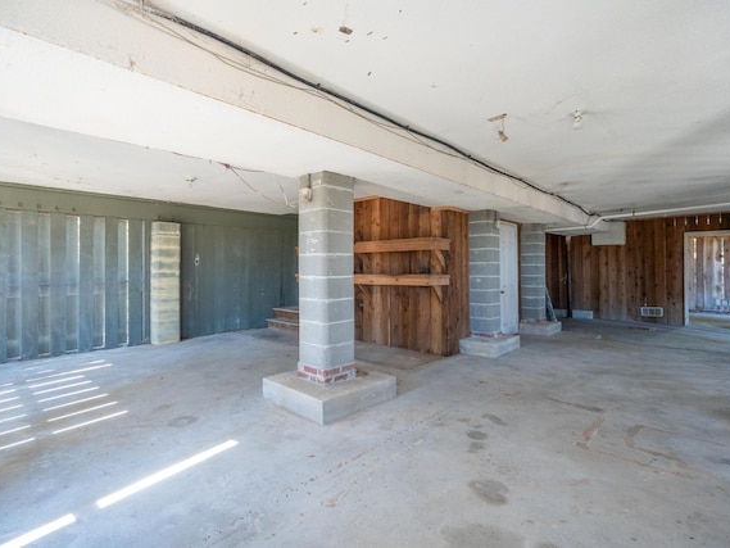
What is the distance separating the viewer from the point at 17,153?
3.62m

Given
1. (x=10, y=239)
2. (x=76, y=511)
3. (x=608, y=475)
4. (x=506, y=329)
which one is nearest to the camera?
(x=76, y=511)

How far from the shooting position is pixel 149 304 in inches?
245

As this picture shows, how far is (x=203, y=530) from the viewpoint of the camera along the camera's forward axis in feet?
6.05

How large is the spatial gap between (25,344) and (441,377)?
5.72 metres

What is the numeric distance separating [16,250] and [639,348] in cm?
955

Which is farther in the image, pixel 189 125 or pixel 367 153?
pixel 367 153

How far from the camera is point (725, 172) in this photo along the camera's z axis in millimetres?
4723

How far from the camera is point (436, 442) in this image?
281 cm

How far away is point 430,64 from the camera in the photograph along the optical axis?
7.20 ft

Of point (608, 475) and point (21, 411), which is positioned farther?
point (21, 411)

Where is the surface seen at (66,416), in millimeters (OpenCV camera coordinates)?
(-2673, 1273, 3249)

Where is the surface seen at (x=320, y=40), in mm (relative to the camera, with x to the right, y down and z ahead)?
(-239, -1238, 1960)

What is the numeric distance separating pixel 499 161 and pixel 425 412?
2.82m

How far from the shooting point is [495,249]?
608 cm

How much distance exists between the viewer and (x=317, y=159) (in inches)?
123

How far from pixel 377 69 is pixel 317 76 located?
15.3 inches

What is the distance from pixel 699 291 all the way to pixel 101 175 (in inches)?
590

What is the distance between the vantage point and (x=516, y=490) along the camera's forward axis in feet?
7.22

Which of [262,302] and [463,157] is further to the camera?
[262,302]

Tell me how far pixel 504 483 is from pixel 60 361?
19.1 feet

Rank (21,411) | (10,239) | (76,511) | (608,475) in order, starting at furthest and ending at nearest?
(10,239)
(21,411)
(608,475)
(76,511)

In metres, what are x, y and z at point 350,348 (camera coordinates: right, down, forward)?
(-0.14, 0.74, 3.70)
